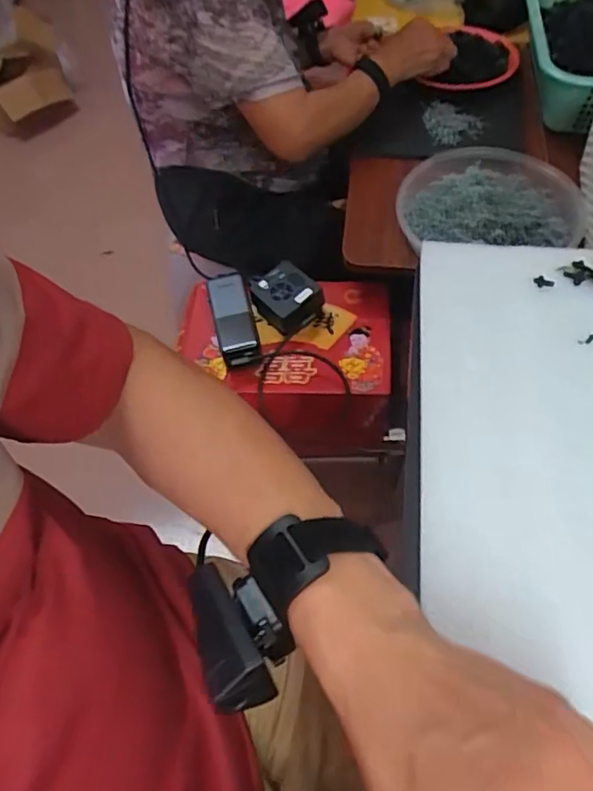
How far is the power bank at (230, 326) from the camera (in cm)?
77.9
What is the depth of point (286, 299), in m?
0.770
